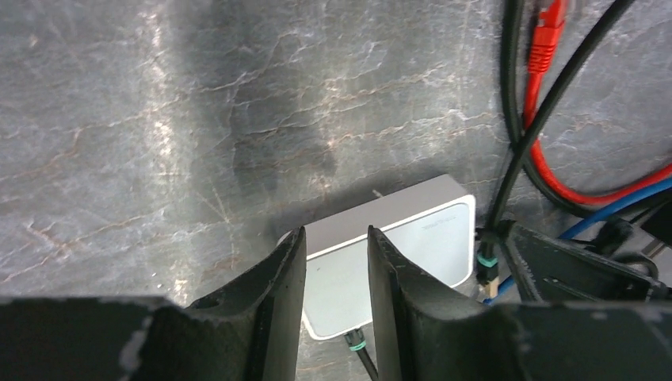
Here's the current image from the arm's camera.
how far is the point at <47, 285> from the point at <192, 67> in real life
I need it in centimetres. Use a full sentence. The point at <192, 67> and the point at <47, 285> sit about 12.1 centimeters from each other.
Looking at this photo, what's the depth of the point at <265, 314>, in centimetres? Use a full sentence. The point at <265, 314> is at a depth of 6.5 centimeters.
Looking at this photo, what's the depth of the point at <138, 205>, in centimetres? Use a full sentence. The point at <138, 205> sits 14.6 centimeters from the camera.
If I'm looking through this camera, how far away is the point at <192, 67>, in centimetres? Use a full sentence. The point at <192, 67> has a depth from the camera of 12.5 centimeters.
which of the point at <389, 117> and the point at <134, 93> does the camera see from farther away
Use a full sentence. Of the point at <389, 117> and the point at <134, 93>, the camera is farther from the point at <389, 117>.
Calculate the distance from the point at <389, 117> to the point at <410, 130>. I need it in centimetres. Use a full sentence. distance from the point at <389, 117> to the point at <410, 130> is roughly 1.4 centimeters
